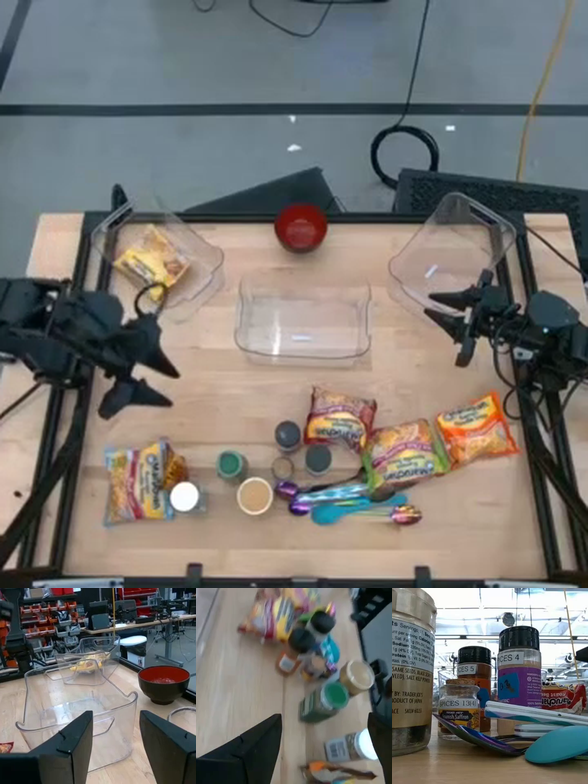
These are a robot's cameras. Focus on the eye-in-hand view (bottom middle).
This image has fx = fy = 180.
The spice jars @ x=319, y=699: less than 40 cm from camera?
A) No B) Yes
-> B)
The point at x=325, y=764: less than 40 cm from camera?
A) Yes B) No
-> A)
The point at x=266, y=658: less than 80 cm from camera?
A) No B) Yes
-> B)
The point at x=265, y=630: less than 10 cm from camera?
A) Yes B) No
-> B)
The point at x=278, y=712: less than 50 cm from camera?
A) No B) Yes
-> B)
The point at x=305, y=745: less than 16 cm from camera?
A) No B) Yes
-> A)
